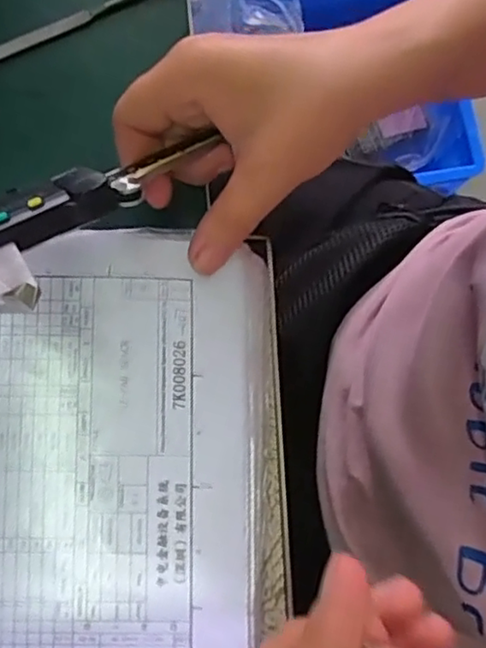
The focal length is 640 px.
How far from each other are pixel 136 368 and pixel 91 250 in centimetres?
5.4

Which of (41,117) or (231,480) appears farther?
(41,117)

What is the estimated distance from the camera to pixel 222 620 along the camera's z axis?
259 millimetres

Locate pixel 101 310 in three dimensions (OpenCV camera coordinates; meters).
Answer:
(-0.061, -0.006, 0.266)

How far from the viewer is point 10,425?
25.6 centimetres

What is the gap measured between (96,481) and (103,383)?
0.040 meters

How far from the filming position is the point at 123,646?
0.253 metres

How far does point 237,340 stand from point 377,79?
116mm

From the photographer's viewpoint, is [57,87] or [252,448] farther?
[57,87]

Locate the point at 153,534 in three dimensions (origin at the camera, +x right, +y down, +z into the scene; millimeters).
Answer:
(-38, 86, 259)

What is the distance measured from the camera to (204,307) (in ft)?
0.898

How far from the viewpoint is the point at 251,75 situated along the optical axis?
24.5 cm

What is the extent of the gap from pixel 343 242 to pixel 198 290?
0.596 feet

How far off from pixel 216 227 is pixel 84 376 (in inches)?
3.26

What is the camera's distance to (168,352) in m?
0.269

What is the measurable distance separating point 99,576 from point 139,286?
12.0cm

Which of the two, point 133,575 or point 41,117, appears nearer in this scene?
point 133,575

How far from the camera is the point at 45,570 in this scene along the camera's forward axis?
0.826ft

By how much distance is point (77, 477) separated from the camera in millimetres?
257

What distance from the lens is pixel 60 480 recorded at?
25.6 centimetres

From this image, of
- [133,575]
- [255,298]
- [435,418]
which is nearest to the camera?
[133,575]

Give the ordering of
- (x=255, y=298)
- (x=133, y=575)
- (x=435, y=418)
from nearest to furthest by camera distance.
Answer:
1. (x=133, y=575)
2. (x=255, y=298)
3. (x=435, y=418)

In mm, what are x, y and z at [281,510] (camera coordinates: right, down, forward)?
(15, 82, 286)
